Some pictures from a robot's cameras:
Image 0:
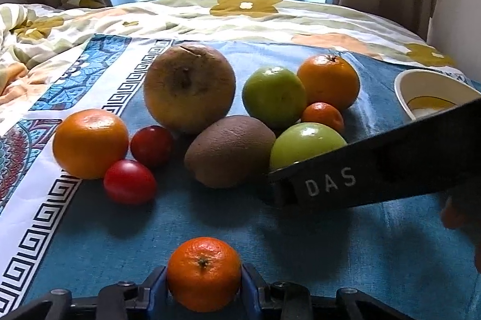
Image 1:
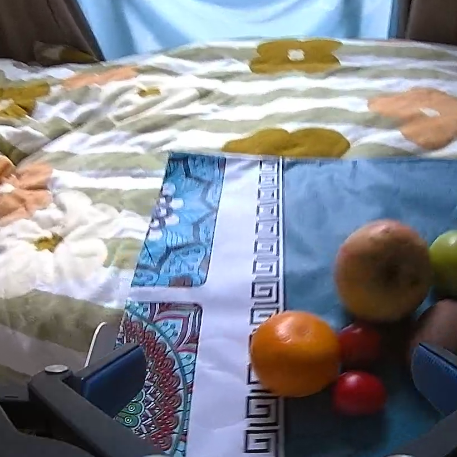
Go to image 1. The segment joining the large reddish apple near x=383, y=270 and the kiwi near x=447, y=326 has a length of 59 millimetres.
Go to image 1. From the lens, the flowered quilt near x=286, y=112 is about 915 millimetres away.
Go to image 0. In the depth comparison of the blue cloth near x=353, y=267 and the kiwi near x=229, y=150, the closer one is the blue cloth.
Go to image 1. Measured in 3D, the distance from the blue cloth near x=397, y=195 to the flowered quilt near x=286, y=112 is 576 millimetres.
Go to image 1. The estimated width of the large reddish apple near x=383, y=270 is 69 millimetres.
